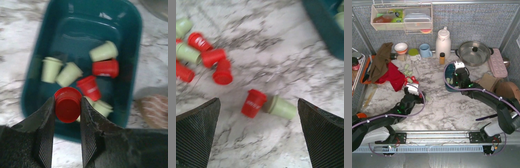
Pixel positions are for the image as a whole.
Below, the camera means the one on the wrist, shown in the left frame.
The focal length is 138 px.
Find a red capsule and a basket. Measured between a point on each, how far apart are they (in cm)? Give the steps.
Red capsule: pixel (68, 101), depth ≈ 12.2 cm
Basket: pixel (76, 35), depth ≈ 28.4 cm
Offset in the image plane ≈ 11.9 cm
Depth offset = 28.4 − 12.2 = 16.2 cm
Straight-line distance = √(offset in the image plane² + depth offset²) = √(11.9² + 16.2²) = 20.1 cm
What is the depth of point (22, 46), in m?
0.284
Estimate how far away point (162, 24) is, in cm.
29.5
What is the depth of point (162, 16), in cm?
26.9
